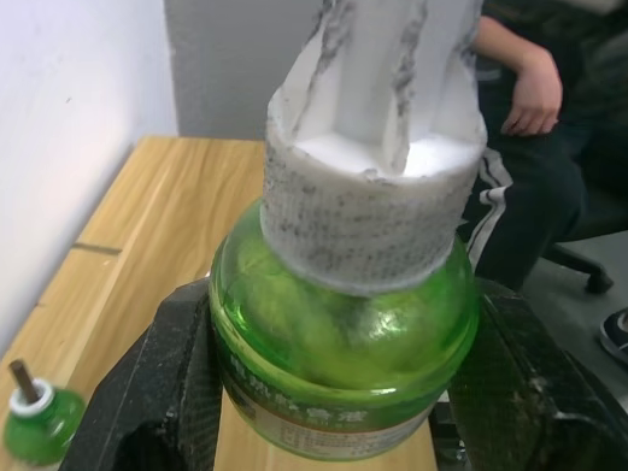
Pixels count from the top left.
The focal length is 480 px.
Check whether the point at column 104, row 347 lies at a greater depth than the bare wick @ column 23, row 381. Yep
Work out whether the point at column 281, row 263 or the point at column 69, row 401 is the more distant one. The point at column 69, row 401
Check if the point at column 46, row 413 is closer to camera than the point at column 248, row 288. Nope
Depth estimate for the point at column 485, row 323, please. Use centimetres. 7.4 cm
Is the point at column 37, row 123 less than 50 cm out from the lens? Yep
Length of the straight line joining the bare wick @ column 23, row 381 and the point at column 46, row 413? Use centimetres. 2.5 cm
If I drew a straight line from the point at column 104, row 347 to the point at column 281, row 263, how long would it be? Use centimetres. 30.6 cm
